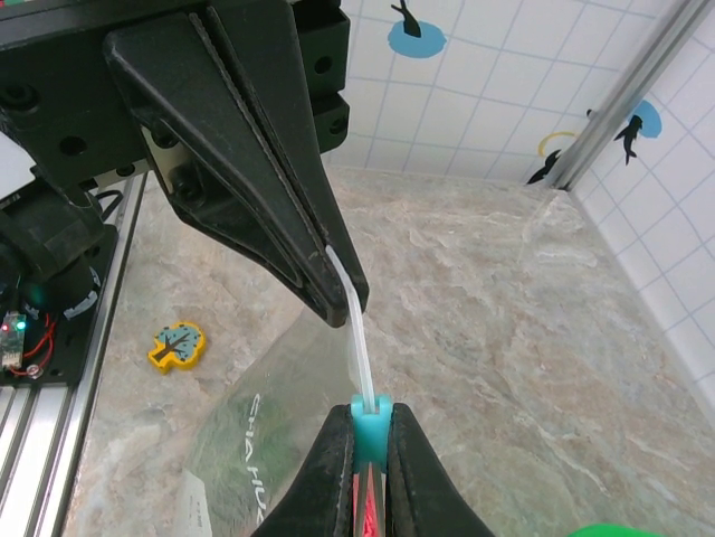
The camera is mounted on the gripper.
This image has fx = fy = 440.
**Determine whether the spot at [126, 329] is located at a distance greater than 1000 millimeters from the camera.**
no

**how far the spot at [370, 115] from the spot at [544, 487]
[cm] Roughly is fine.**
The distance is about 56 centimeters.

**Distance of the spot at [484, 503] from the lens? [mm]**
The spot at [484, 503] sits about 420 millimeters away.

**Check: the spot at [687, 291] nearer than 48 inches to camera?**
yes

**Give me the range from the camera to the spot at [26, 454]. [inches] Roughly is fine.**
14 inches.

